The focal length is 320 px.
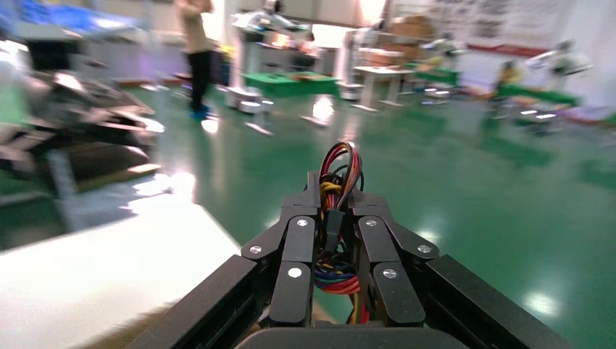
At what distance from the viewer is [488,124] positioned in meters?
4.38

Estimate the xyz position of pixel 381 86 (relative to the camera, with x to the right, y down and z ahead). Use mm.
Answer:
(1342, -1709, 5929)

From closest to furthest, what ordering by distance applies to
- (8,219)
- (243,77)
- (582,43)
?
(8,219)
(243,77)
(582,43)

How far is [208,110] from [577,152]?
4344 mm

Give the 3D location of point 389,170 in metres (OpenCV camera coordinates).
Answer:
(0.747, -0.072, 2.976)

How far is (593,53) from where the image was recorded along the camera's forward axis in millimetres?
4289

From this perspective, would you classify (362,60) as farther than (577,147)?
Yes

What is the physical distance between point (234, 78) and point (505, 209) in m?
3.15

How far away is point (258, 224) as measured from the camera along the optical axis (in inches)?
81.16

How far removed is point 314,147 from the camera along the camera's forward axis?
3.23 meters

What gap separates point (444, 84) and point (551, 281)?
14.145ft

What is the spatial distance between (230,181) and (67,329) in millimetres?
1870

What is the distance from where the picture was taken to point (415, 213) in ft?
7.77

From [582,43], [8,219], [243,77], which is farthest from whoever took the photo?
[582,43]

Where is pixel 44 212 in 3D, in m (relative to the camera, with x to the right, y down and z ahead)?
(-1.898, 0.247, 2.243)

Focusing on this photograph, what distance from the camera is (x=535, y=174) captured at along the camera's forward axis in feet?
10.04

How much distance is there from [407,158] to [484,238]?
1259 millimetres

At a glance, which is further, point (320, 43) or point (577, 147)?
point (320, 43)

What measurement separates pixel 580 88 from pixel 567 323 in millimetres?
4343

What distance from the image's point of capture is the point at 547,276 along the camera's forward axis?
185.0 centimetres

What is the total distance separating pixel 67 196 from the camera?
132.4cm

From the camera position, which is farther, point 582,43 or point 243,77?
point 582,43

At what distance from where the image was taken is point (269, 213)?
85.74 inches
